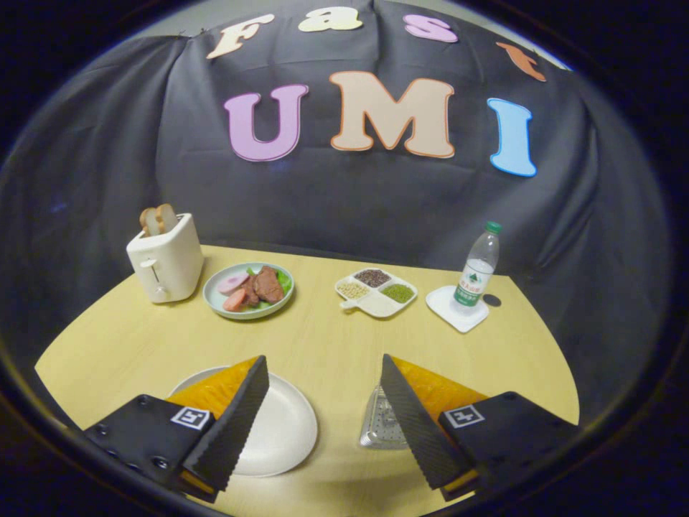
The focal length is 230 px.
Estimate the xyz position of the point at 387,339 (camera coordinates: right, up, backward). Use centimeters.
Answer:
(8.2, -16.9, -40.5)

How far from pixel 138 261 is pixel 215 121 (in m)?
0.61

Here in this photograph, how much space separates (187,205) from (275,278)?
60.8 cm

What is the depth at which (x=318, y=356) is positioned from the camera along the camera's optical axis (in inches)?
14.21

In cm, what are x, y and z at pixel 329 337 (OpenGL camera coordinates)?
(-2.6, -16.4, -40.6)

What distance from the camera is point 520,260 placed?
64.0cm

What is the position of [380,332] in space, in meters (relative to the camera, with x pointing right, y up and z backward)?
(0.070, -0.160, -0.420)

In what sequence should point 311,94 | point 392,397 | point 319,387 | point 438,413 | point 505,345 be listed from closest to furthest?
point 438,413 → point 392,397 → point 319,387 → point 505,345 → point 311,94

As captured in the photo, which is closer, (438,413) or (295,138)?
(438,413)

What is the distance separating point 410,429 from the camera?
2.97 inches

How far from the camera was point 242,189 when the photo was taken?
0.71 metres

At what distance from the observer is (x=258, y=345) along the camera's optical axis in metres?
0.37

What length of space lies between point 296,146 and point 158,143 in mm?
676

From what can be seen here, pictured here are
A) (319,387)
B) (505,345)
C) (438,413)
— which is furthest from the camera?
(505,345)

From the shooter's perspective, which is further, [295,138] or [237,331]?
[295,138]

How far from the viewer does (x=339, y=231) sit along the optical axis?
73.2cm

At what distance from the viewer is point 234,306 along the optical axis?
16.79 inches

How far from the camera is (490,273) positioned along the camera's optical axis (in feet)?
1.32

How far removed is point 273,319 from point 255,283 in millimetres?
112

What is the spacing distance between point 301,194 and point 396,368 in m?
0.67

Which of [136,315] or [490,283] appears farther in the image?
[490,283]

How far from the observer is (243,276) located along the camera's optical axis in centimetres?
53.4

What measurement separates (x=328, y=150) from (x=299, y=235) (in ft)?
1.06
